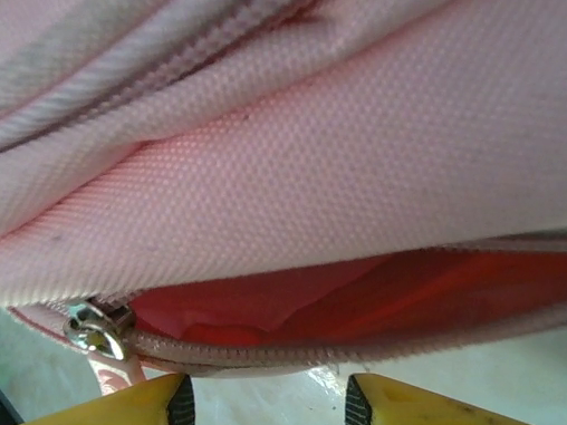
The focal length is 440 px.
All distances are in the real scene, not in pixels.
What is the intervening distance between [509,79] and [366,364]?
0.14 metres

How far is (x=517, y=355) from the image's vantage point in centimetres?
13.8

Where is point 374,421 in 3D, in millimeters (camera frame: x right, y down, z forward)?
(15, 34, 71)

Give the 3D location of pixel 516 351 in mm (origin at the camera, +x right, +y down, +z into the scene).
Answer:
(73, 44, 138)

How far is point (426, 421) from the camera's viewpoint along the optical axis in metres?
0.07

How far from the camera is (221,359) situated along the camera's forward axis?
82 mm

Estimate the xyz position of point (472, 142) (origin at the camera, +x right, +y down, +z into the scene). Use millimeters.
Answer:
(21, -8, 51)

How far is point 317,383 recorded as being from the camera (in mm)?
177

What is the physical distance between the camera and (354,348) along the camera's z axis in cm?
8.7

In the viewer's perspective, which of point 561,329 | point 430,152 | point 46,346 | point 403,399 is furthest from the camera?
point 46,346

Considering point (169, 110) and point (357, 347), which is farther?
point (357, 347)

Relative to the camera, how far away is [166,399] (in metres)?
0.07

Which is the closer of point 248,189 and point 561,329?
point 248,189

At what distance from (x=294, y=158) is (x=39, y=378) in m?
0.33

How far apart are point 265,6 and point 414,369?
140 mm

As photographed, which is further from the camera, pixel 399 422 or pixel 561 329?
pixel 561 329

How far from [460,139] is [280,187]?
2.1cm

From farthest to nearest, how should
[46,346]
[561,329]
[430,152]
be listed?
[46,346] → [561,329] → [430,152]

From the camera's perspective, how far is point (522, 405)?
136 mm

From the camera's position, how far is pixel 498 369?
140 millimetres

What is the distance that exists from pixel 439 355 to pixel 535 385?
2.9 cm

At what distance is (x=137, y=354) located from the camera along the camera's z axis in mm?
83
